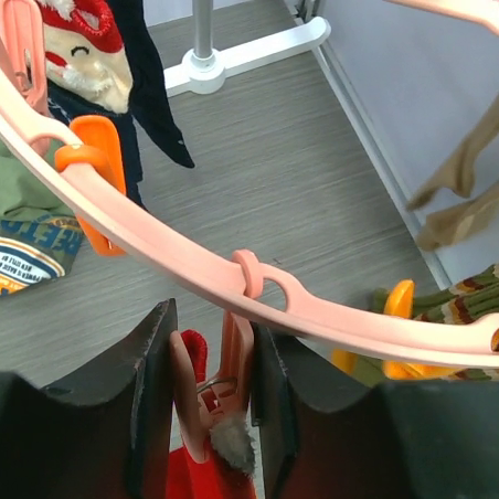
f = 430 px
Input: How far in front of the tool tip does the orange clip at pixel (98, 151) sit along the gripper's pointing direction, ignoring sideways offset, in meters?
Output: Approx. 0.005 meters
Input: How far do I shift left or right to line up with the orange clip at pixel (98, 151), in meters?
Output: Left by 0.028 meters
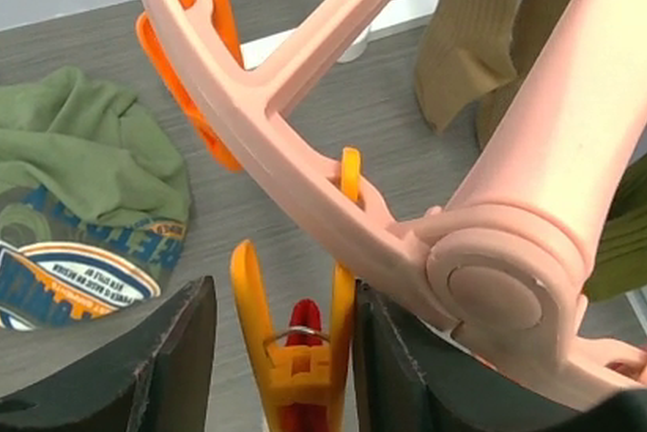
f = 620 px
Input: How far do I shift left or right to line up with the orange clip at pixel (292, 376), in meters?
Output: Right by 0.002 meters
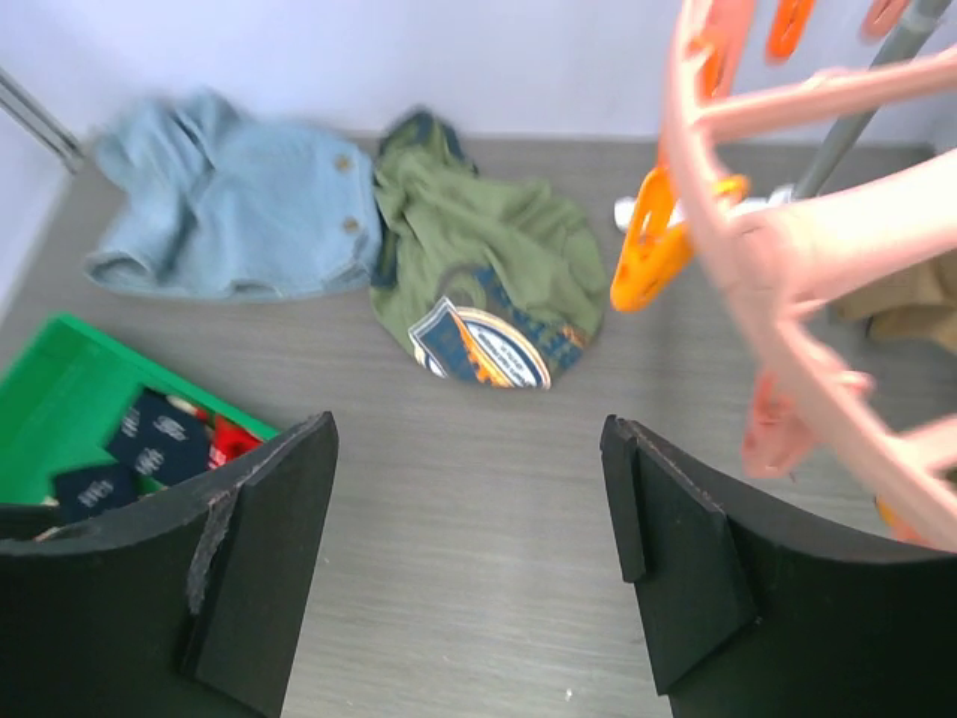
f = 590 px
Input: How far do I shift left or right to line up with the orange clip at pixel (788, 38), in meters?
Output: Right by 0.160 meters
